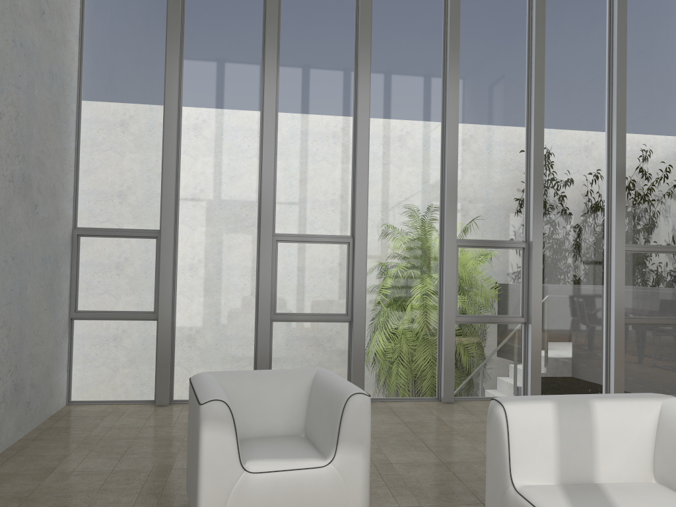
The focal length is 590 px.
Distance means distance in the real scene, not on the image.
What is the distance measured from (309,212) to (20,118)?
260cm

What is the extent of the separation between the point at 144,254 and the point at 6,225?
1.62 m

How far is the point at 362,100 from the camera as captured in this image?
573 cm

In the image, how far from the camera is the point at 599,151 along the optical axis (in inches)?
244

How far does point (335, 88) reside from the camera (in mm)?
5812

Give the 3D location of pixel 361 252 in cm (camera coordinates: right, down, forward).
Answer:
(23, -1, 569)

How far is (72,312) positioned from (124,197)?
1.16 meters

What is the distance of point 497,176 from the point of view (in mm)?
6031

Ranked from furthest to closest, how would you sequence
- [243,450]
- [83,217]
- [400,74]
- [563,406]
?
[400,74] → [83,217] → [243,450] → [563,406]

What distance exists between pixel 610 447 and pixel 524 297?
11.4 feet

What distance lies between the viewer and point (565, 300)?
610 cm

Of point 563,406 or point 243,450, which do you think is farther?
point 243,450

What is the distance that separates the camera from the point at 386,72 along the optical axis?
589cm

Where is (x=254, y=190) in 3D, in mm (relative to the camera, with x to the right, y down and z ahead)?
(-809, -611, 5672)

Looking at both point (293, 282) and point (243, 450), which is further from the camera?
point (293, 282)

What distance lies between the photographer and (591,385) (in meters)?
6.12

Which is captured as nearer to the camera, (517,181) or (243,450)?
(243,450)

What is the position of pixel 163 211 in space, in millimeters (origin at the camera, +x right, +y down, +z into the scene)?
(-1621, -389, 5434)

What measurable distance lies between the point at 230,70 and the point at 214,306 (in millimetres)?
2285

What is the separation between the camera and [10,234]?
403cm

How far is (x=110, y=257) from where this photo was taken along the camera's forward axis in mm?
5465

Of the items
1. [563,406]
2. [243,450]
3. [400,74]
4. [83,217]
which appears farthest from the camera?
[400,74]

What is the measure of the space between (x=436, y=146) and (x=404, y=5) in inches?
57.7
